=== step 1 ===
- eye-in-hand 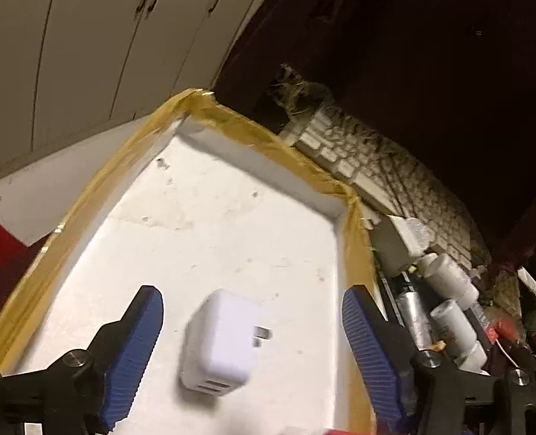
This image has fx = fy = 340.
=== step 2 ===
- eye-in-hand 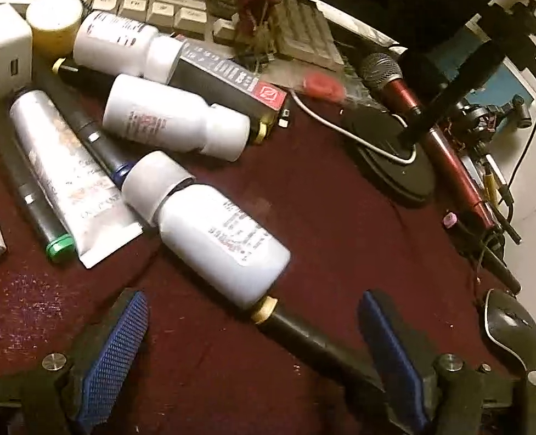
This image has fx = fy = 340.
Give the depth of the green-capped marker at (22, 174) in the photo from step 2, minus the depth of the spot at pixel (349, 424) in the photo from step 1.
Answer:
-5.0cm
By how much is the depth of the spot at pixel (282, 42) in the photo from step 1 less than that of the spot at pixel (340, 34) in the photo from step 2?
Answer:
10.2cm
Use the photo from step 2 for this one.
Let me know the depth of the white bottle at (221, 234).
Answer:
Approx. 13.8cm
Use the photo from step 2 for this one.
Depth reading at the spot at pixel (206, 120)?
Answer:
Approx. 17.2cm
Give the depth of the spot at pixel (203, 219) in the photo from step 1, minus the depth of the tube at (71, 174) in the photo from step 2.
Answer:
10.4cm
